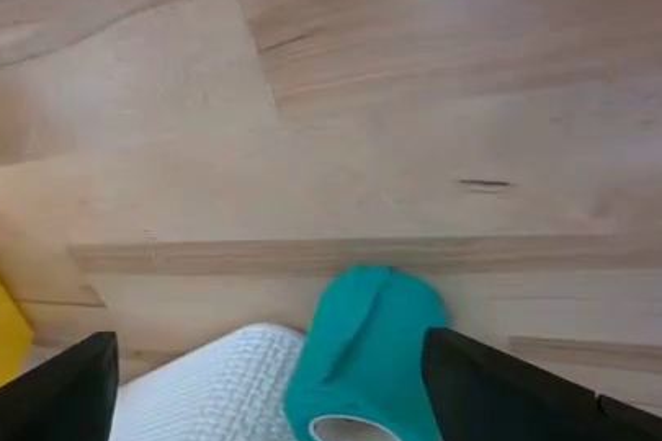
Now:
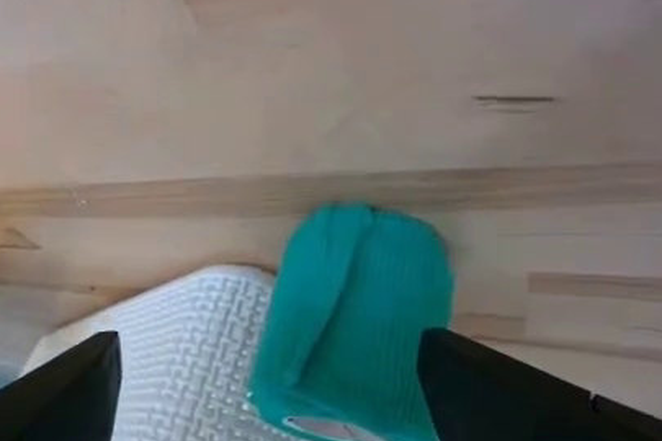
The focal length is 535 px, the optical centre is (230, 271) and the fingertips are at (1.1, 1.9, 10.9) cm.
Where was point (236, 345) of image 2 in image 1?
[270, 380]
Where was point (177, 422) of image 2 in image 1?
[217, 431]
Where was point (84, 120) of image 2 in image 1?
[180, 186]
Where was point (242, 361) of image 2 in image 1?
[275, 393]
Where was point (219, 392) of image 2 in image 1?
[254, 413]
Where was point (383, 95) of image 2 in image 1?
[399, 176]
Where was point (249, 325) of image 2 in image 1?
[282, 367]
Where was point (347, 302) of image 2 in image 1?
[369, 331]
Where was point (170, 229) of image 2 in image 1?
[225, 287]
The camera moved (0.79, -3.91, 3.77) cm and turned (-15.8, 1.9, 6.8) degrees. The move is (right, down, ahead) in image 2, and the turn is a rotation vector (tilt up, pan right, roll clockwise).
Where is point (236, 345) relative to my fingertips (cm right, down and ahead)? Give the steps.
Same point in image 1: (270, 380)
Lens distortion: small
With the camera's turn undone = (270, 380) rotated by (15.8, -1.9, -6.8) degrees = (255, 227)
Shift in y = 227 - 345 = -118 px
Pixels from centre = 227 - 271 = -44 px
Depth = (focal length * move down - pixels from centre * move ahead) / shift = (535 * (-3.91) - (-44) * 3.77) / (-118) = (-2091.85 - (-165.88)) / (-118) = -1925.97 / (-118) = 16.3 cm
Right of the camera = (x - centre x) * depth / focal length = (236 - 230) * 16.3 / 535 = 0.2 cm
Down from the camera = (y - centre y) * depth / focal length = (345 - 271) * 16.3 / 535 = 2.3 cm
Offset = (right, down, depth) - fingertips = (0.2, 2.3, 16.3) - (1.1, 1.9, 10.9) = (-0.9, 0.4, 5.4) cm
If I closed now, would that point be between the fingertips? no
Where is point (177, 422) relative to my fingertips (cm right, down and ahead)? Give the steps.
Same point in image 1: (217, 431)
Lens distortion: small
With the camera's turn undone = (217, 431) rotated by (15.8, -1.9, -6.8) degrees = (210, 281)
Shift in y = 281 - 422 = -141 px
Pixels from centre = 281 - 271 = 10 px
Depth = (focal length * move down - pixels from centre * move ahead) / shift = (535 * (-3.91) - 10 * 3.77) / (-141) = (-2091.85 - 37.7) / (-141) = -2129.55 / (-141) = 15.1 cm
Right of the camera = (x - centre x) * depth / focal length = (177 - 230) * 15.1 / 535 = -1.5 cm
Down from the camera = (y - centre y) * depth / focal length = (422 - 271) * 15.1 / 535 = 4.3 cm
Offset = (right, down, depth) - fingertips = (-1.5, 4.3, 15.1) - (1.1, 1.9, 10.9) = (-2.6, 2.4, 4.2) cm
If I closed now, would that point be between the fingertips? no
